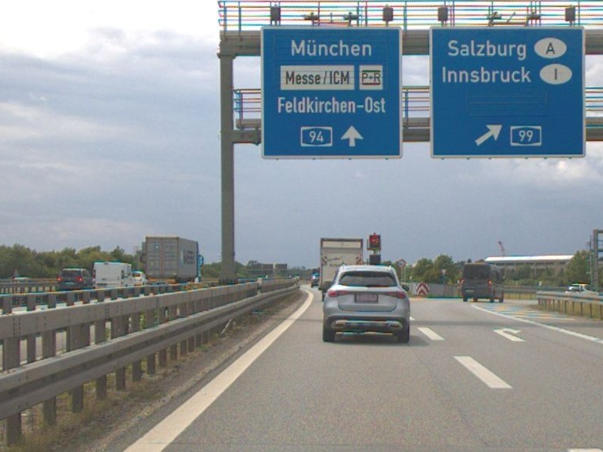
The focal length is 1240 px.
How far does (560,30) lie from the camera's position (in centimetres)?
4219

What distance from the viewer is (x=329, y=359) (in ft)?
71.1

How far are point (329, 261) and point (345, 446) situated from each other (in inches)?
2067

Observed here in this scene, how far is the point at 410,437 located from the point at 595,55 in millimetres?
33611

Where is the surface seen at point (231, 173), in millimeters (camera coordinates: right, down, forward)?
(-2364, -1698, 42633)

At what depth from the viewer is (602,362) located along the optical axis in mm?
21267

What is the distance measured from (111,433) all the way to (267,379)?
232 inches

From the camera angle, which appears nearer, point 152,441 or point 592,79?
point 152,441

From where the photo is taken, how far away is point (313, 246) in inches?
2502

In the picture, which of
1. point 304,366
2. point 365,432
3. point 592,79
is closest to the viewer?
point 365,432

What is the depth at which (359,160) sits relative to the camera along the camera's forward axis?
138ft

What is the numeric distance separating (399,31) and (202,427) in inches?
1245

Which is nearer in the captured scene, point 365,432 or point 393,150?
point 365,432

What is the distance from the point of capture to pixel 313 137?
4223cm

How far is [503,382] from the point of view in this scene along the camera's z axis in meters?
17.3

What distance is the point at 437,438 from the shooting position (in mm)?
11298

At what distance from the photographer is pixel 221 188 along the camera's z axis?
139 ft

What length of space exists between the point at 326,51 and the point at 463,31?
471 centimetres

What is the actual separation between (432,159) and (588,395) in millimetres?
27223

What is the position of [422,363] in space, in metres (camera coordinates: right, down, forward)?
(2.01, 2.19, 20.62)

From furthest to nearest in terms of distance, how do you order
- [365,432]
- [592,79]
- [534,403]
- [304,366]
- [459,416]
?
[592,79] > [304,366] > [534,403] > [459,416] > [365,432]

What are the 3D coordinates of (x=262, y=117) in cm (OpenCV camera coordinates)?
(-131, -347, 4191)
